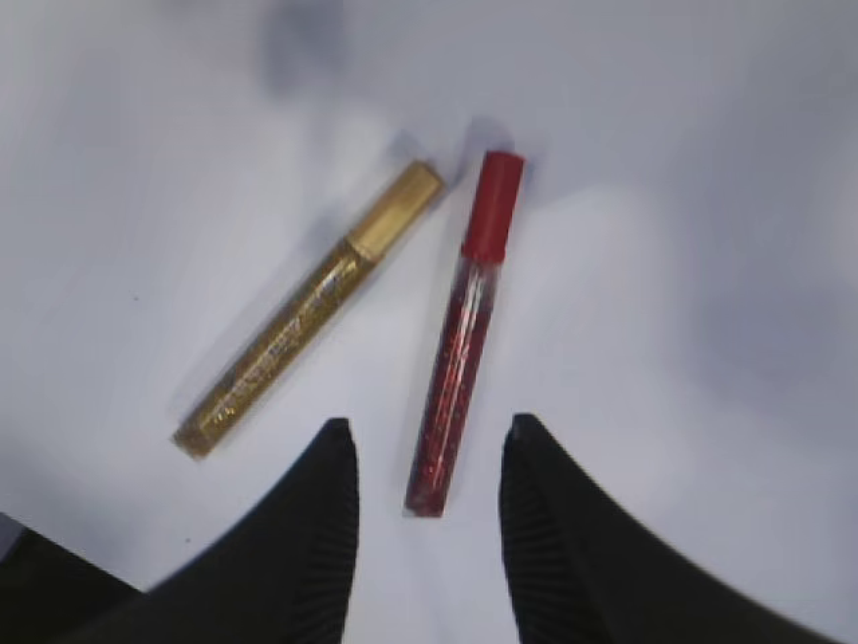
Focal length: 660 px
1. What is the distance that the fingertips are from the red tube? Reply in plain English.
8.3 cm.
